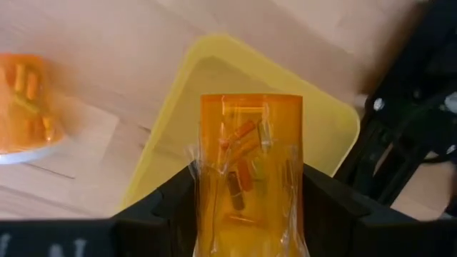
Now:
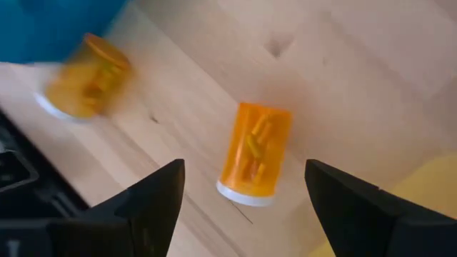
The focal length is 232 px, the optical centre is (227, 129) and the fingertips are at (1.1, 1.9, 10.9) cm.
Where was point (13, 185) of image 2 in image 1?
out of view
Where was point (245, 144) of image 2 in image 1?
[12, 105]
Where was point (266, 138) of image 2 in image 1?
[36, 91]
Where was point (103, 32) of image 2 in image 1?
out of view
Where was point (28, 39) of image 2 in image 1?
out of view
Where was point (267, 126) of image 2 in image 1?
[31, 78]
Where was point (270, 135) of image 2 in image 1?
[39, 86]
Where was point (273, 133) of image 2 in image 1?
[39, 82]
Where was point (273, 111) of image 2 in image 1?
[24, 58]
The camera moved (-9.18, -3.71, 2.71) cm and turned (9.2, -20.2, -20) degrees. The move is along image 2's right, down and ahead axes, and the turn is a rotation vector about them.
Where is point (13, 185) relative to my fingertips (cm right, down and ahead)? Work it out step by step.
In image 1: out of view, so can't triangulate
Estimated depth ≈ 21.6 cm
Right of the camera ≈ -20.3 cm
Down from the camera ≈ 5.3 cm
Offset = (right, down, depth) − fingertips = (-20.3, 5.3, 21.6) − (1.1, 1.9, 10.9) = (-21.4, 3.4, 10.7) cm
Between the fingers? no
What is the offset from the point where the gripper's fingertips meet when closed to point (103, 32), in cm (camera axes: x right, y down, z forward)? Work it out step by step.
In image 1: out of view, so can't triangulate
Estimated depth ≈ 20.7 cm
Right of the camera ≈ -11.2 cm
Down from the camera ≈ -8.8 cm
Offset = (right, down, depth) − fingertips = (-11.2, -8.8, 20.7) − (1.1, 1.9, 10.9) = (-12.3, -10.7, 9.8) cm
Between the fingers? no
